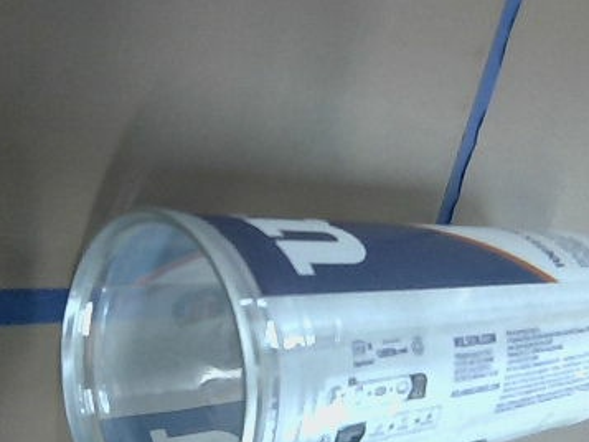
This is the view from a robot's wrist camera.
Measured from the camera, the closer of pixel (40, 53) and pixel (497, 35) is pixel (40, 53).
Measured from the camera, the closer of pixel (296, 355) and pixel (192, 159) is pixel (296, 355).
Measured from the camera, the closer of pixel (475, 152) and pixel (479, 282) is pixel (479, 282).
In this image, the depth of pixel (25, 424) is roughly 20.1 centimeters.
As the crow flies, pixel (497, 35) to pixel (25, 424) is 20.8 centimeters.
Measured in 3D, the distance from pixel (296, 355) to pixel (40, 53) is 8.9 centimeters.
